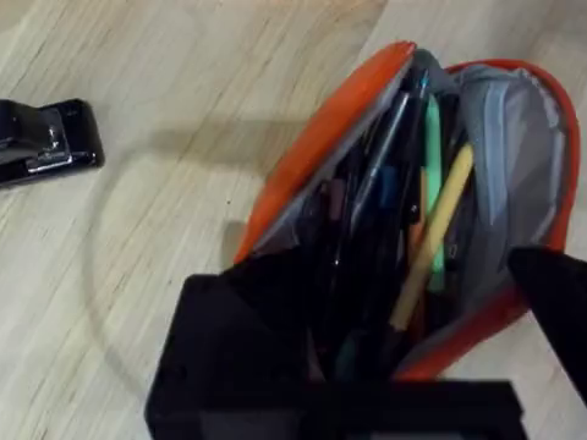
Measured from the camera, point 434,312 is 24 cm away.
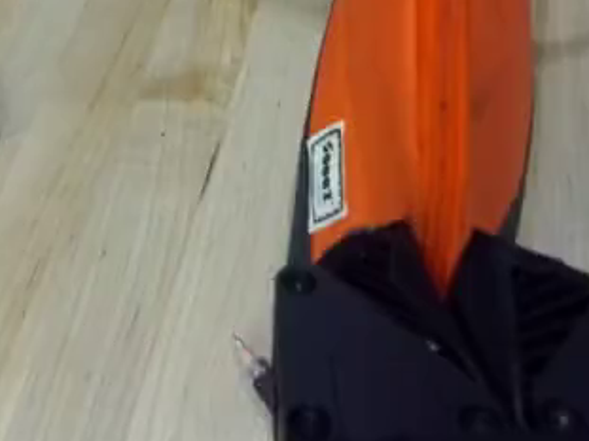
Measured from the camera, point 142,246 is 29 cm away.
